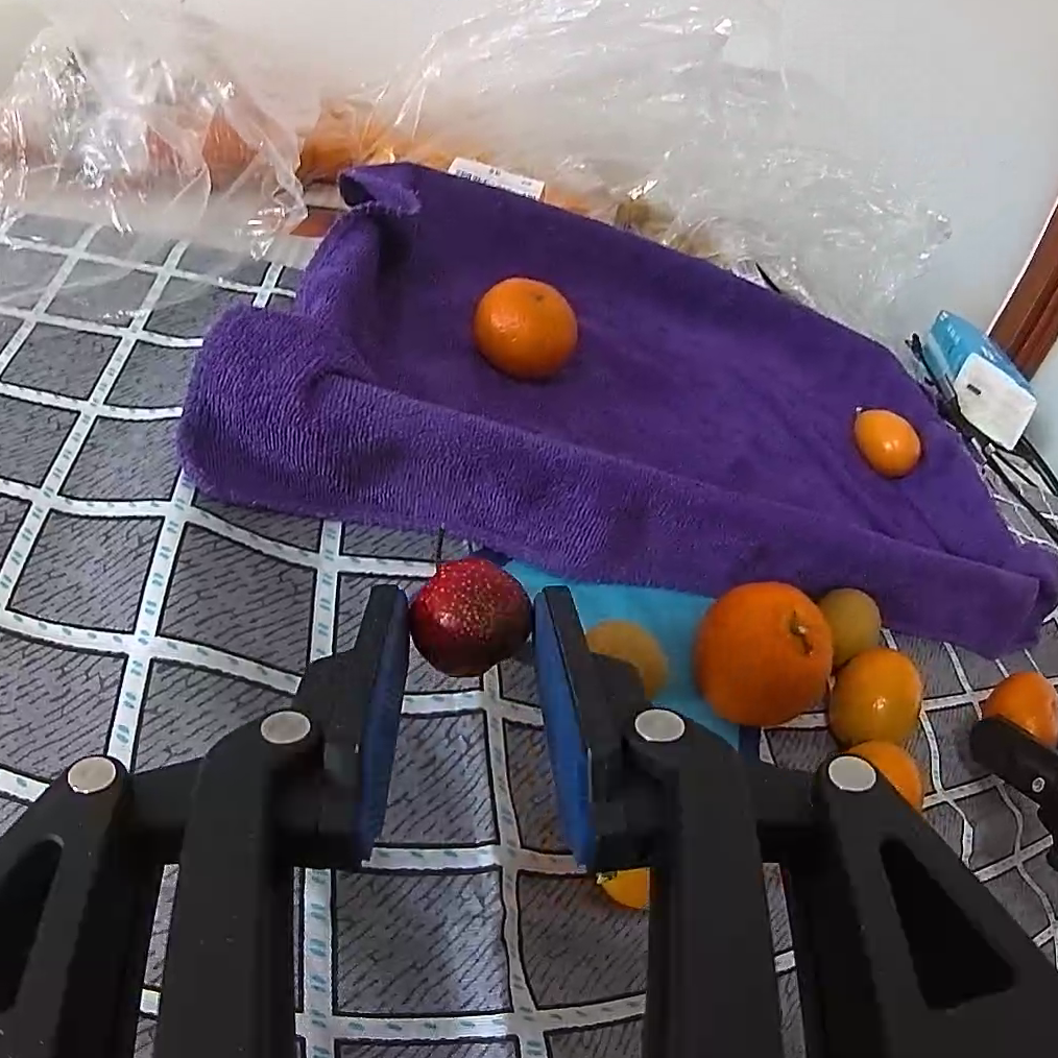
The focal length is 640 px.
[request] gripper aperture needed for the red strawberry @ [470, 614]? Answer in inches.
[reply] 0.8 in
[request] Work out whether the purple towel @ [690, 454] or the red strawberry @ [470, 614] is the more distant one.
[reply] The purple towel
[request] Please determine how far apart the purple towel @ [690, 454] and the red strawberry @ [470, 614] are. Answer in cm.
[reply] 16.2 cm
